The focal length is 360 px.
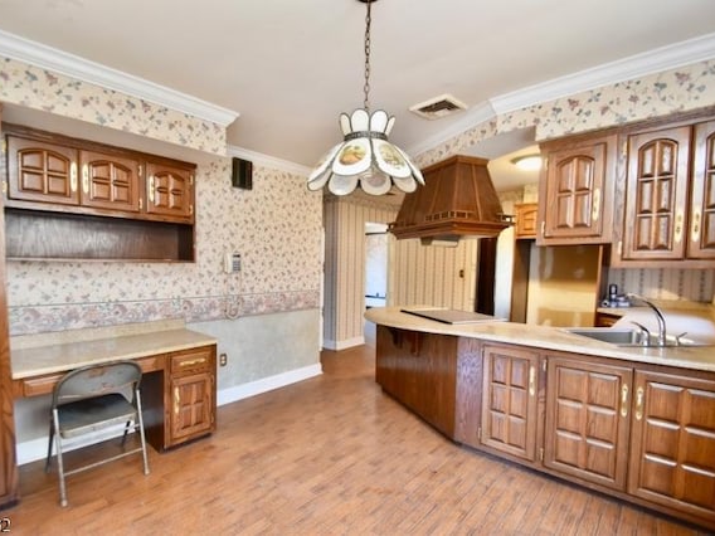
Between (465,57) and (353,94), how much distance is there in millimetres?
808

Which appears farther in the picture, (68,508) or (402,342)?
(402,342)

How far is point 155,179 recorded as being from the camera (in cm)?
270

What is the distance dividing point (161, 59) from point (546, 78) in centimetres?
244

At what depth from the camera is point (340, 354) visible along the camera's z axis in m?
5.45

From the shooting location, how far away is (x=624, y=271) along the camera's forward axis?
440 cm

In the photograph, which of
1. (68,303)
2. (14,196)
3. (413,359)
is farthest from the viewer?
(413,359)

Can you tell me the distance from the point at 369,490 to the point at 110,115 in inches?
115

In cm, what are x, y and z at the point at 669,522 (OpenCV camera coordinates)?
(173, 142, 204)

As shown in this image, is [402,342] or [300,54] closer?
[300,54]

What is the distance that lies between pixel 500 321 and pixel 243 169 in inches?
113

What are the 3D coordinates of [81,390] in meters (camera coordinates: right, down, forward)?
(-1.68, 0.75, 2.09)

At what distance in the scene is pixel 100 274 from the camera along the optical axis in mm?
2726

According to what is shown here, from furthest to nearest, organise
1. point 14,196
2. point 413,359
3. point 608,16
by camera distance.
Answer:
point 413,359 > point 14,196 > point 608,16

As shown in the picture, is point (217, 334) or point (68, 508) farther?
point (217, 334)

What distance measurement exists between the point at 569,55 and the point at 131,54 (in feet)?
8.45

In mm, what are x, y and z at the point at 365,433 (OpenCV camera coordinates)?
(62, 1383, 2971)

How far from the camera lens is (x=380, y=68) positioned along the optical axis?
87.2 inches

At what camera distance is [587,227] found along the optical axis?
2.46m

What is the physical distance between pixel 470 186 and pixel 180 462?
3058mm

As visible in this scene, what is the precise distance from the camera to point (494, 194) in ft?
10.3

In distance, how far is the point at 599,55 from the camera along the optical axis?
6.93 feet

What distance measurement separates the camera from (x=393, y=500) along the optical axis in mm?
2146
